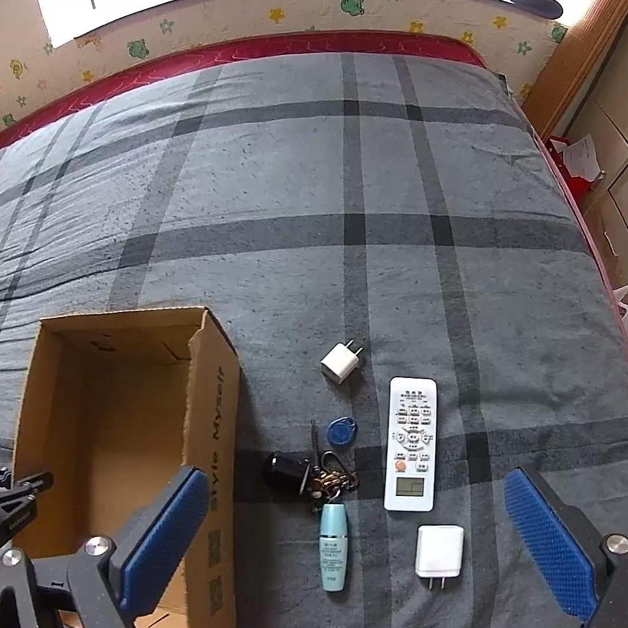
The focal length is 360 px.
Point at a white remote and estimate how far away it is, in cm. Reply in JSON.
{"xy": [411, 444], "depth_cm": 34.5}
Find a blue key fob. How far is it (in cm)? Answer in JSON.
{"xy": [341, 430], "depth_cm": 35.8}
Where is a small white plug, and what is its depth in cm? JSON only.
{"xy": [341, 361], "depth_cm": 36.5}
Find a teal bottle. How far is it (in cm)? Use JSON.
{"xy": [335, 547], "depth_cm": 30.4}
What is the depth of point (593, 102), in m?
0.85
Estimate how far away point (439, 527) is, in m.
0.32
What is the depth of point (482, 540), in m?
0.32
